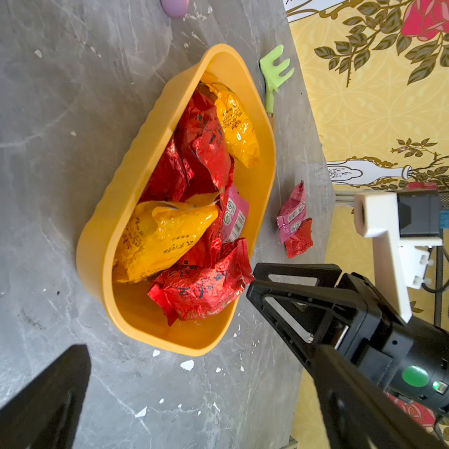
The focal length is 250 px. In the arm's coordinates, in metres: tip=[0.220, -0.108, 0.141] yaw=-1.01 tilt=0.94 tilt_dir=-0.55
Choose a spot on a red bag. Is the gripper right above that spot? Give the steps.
Red bag: pixel (191, 292)
Where the gripper would land: (50, 279)
Error right in the image ~ 0.092 m
Error up in the image ~ -0.024 m
Image right, in the arm's axes = (cos(yaw), sin(yaw)) = (cos(-1.01), sin(-1.01)) = (0.532, -0.847)
Image up, in the arm's axes = (-sin(yaw), cos(yaw)) = (0.847, 0.532)
Move = error right * image right + error up * image up = 0.092 * (0.532, -0.847) + (-0.024) * (0.847, 0.532) = (0.029, -0.091) m
Goal = tip + move = (0.220, -0.108) + (0.029, -0.091) = (0.249, -0.199) m
Distance to move = sqrt(0.029**2 + (-0.091)**2) = 0.096 m
Lined up (within 0.02 m)? 0.096 >= 0.02, so no
